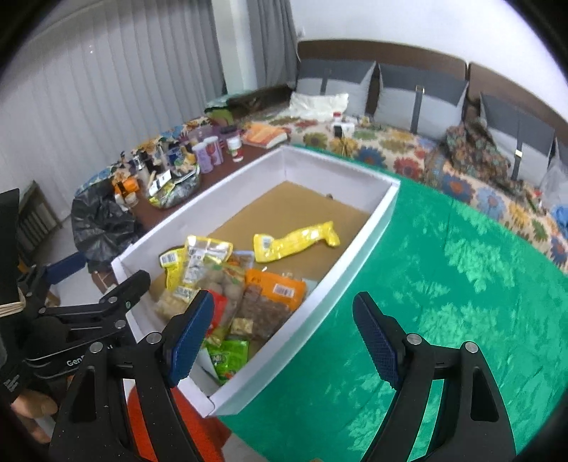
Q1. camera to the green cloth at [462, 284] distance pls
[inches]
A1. Roughly 11.8 in.

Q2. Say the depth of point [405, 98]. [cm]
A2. Maybe 90.3 cm.

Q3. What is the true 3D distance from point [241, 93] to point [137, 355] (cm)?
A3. ~171.3 cm

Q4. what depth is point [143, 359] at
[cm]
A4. Maybe 6.2 cm.

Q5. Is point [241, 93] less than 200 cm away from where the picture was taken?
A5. yes

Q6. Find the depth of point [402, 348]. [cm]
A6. 7.1 cm, roughly.

